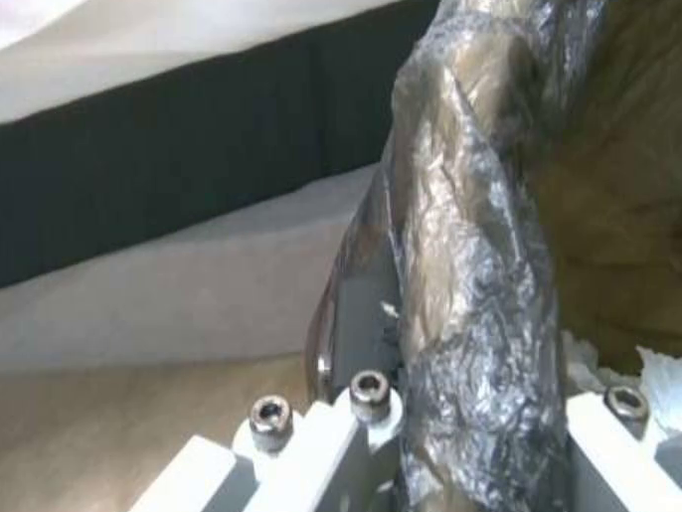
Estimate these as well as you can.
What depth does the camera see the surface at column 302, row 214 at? ~0.550 m.
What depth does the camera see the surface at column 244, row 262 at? ~0.561 m.
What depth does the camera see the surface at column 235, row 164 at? ~0.514 m.
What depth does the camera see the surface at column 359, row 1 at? ~0.422 m.
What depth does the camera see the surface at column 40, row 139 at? ~0.448 m.
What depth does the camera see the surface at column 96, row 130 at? ~0.459 m.
